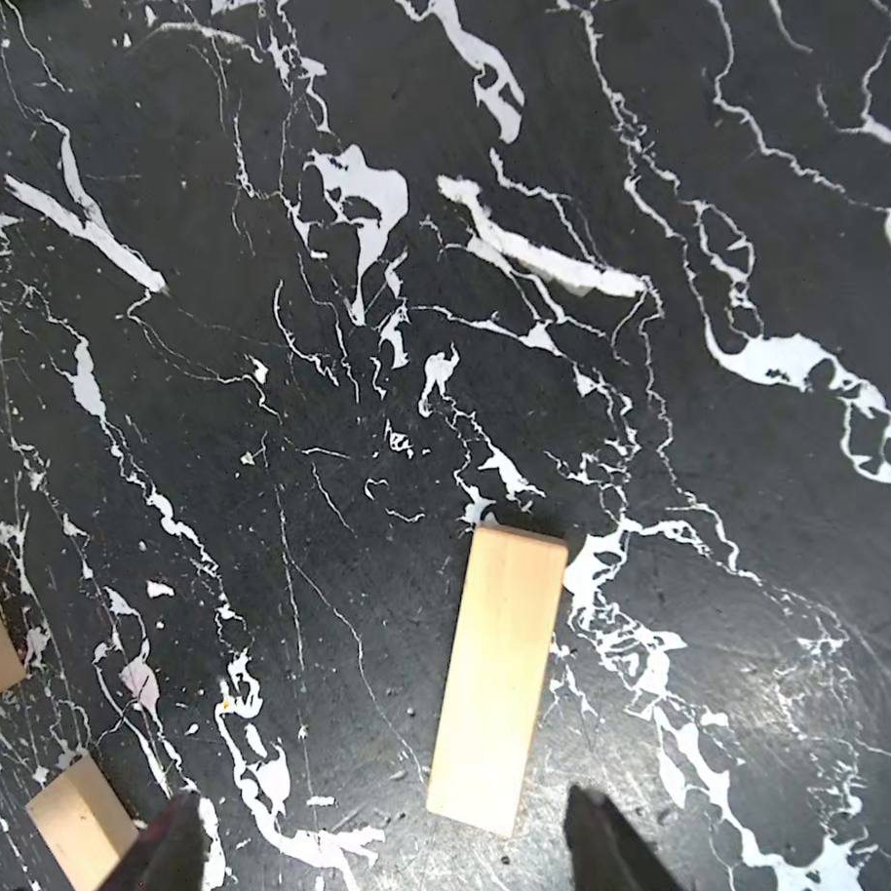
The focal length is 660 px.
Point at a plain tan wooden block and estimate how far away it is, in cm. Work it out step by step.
Location: (513, 576)
Edges: (468, 822), (523, 531)
Apparent size = √((523 - 468)² + (822 - 531)²) = 296 px
Real size ≈ 9.1 cm
Distance from the camera = focal length · real size / apparent size = 660 · 9.1 / 296 = 20.3 cm
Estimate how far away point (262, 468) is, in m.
0.239
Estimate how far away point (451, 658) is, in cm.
21.1
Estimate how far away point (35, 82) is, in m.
0.253
